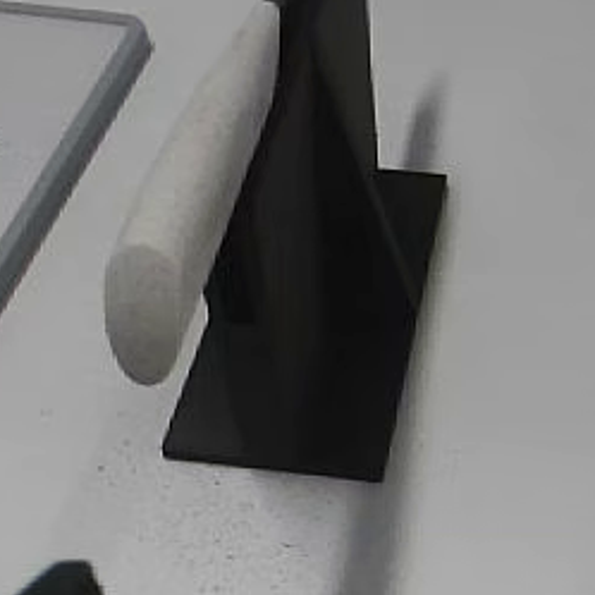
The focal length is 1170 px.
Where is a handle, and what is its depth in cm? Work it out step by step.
Pixel: (187, 182)
Opposite edges: (149, 172), (232, 203)
Apparent span = √((232 - 149)² + (203 - 172)²) = 89 px
Physical span ≈ 2.1 cm
Distance from the camera = focal length · physical span / apparent span = 1170 · 2.1 / 89 = 27.6 cm
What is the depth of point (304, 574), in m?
0.377
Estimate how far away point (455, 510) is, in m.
0.391
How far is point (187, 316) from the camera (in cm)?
26.8
